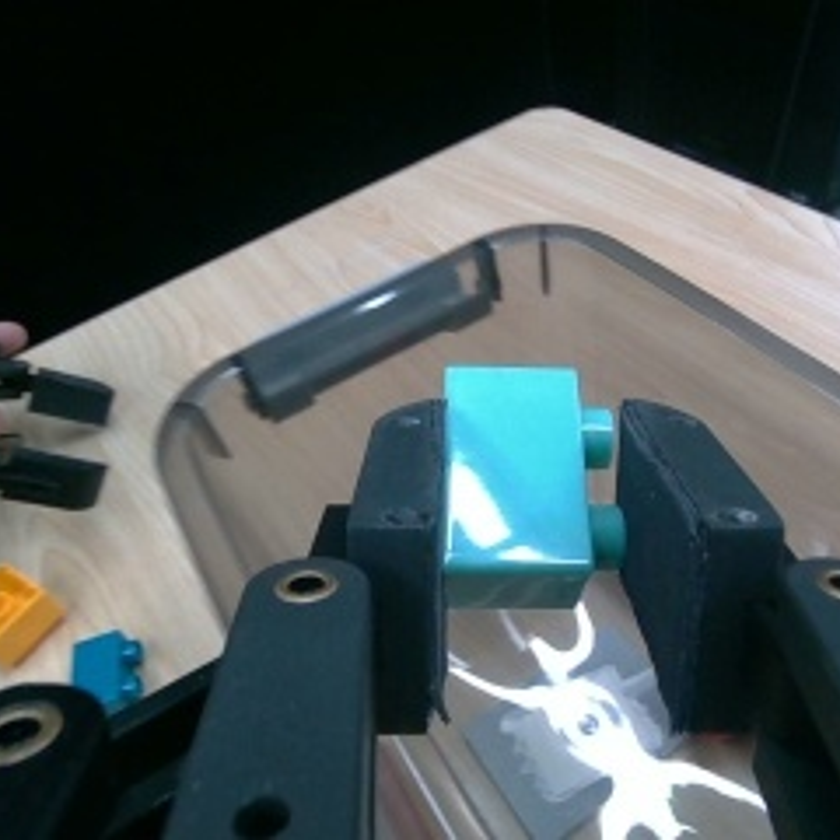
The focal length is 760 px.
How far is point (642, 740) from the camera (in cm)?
26.5
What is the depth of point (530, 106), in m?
1.410
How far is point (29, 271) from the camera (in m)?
0.962
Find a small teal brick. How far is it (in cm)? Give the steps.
Pixel: (103, 656)
Edges: (71, 672), (134, 672)
Size in the image = 134 - 71 = 63 px
Physical size ≈ 2.4 cm
Distance from the camera = focal length × physical size / size in the image = 760 × 2.4 / 63 = 29.0 cm
